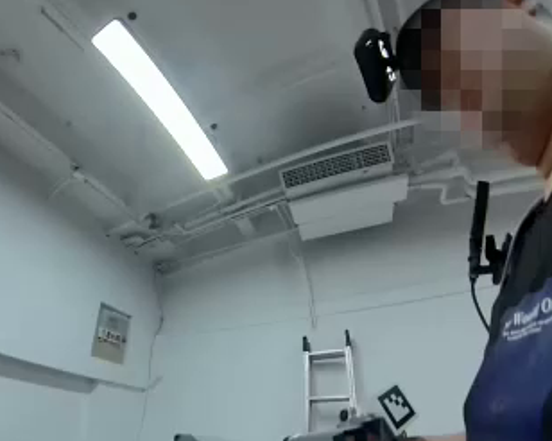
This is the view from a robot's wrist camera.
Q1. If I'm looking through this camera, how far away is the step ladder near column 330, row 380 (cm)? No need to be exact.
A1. Close to 204 cm.

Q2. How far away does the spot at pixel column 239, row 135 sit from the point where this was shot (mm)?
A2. Around 2520 mm.

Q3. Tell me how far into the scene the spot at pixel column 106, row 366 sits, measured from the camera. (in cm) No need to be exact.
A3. It's roughly 188 cm from the lens.

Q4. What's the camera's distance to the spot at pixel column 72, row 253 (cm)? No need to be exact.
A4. It's about 199 cm away.

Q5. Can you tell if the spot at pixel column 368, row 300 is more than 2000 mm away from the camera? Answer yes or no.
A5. yes

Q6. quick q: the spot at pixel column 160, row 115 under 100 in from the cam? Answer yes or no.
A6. yes

